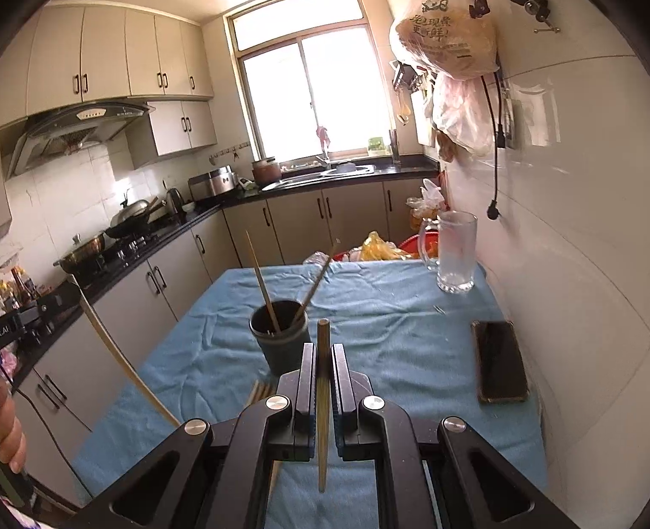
pixel (495, 390) camera range (centimeters) ... 26.8
farthest of pixel (479, 378) and pixel (357, 505) ... pixel (479, 378)
dist pixel (317, 476) to pixel (479, 378) (centimeters) ... 25.3
